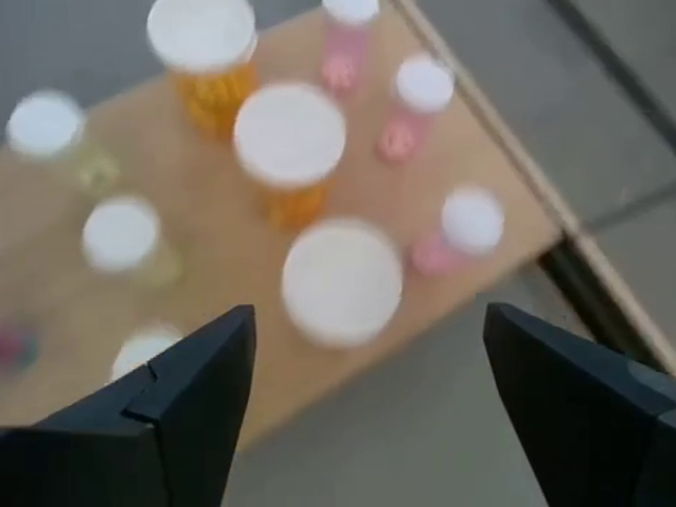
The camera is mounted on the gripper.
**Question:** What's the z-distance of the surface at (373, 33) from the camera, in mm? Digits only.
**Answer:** 279

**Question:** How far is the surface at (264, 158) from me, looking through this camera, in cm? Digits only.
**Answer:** 17.9

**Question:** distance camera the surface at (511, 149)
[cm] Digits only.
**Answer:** 31.2

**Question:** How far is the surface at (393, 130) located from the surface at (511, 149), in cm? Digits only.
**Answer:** 11.6

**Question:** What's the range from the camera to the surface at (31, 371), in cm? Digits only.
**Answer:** 20.9

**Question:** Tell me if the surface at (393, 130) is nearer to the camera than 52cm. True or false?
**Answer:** True

